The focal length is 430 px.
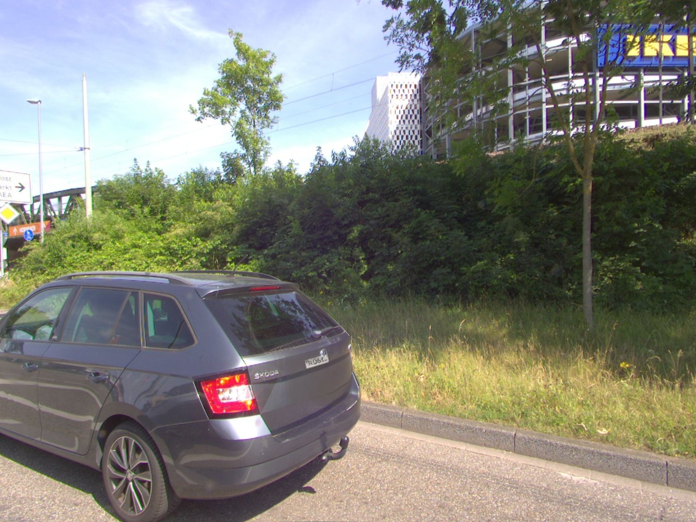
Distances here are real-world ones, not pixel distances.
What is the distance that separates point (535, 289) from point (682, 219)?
16.9ft

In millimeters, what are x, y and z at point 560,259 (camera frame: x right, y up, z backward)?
(4957, 23, -10365)

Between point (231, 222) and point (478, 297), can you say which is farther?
point (231, 222)

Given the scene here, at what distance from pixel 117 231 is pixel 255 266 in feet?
30.5

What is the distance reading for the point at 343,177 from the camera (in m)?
14.8

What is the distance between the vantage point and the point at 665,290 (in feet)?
29.8

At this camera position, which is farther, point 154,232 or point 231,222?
point 154,232

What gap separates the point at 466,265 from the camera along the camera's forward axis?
10206 millimetres

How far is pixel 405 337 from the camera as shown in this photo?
23.7 ft

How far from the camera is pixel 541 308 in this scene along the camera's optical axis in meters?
9.26

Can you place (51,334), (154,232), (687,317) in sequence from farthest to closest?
(154,232) → (687,317) → (51,334)

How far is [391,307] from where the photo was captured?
9.59 m

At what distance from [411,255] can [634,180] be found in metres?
6.16

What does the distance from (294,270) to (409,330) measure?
3728 mm

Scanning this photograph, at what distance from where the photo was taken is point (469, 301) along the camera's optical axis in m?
10.1

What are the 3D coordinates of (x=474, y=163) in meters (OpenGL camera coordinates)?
(2.08, 1.55, -7.26)

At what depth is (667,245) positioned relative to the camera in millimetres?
10082

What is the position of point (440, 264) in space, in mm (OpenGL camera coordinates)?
(2204, -78, -10464)

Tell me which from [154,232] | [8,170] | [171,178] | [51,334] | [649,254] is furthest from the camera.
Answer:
[171,178]

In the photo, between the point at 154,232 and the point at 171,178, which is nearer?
the point at 154,232

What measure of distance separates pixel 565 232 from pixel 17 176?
14.8m

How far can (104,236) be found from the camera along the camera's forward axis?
16.2m

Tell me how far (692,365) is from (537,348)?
177 centimetres
